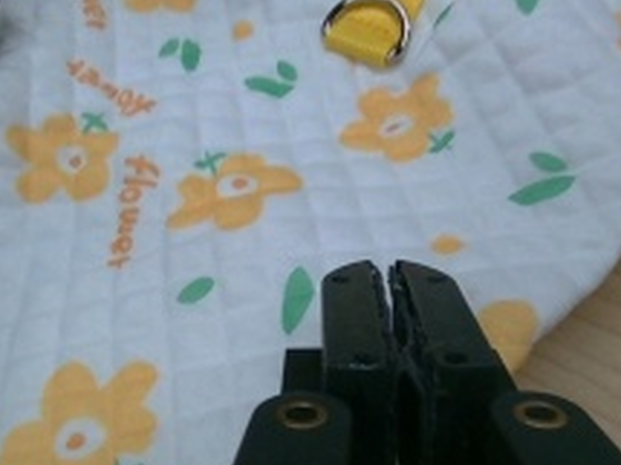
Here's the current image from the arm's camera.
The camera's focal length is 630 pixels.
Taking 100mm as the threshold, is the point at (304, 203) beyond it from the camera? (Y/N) Y
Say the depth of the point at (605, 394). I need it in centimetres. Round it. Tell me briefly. The point at (605, 394) lies at roughly 12cm from the camera.
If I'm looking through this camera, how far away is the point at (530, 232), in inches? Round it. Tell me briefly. The distance between the lens and the point at (530, 232) is 5in.
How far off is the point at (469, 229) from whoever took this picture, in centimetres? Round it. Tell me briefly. In camera coordinates, the point at (469, 229) has a depth of 13cm.
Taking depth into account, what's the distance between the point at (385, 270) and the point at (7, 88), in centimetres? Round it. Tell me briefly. Measured in 3D, the distance from the point at (385, 270) to the point at (7, 88) is 12cm.
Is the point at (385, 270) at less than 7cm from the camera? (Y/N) N
